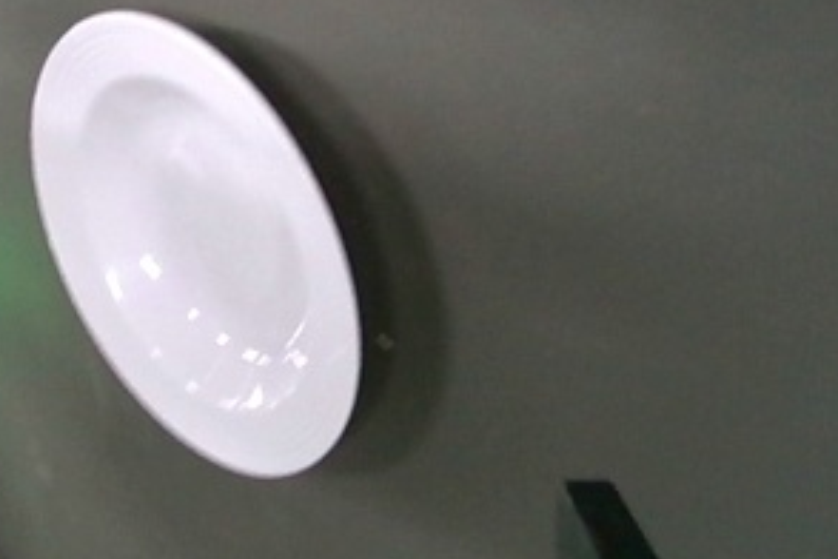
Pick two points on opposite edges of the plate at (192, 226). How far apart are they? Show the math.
Actual size ≈ 21.3 cm
Edges: (85, 20), (308, 467)
Apparent size = sqrt((308 - 85)^2 + (467 - 20)^2) = 500 px
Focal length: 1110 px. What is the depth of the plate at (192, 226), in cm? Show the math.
Depth = focal length * actual size / apparent size = 1110 * 21.3 / 500 = 47.3 cm
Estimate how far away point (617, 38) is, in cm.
33.5
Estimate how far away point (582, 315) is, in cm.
37.9
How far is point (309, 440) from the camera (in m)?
0.46
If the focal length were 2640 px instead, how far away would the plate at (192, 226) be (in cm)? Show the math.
Depth = focal length * actual size / apparent size = 2640 * 21.3 / 500 = 112.5 cm
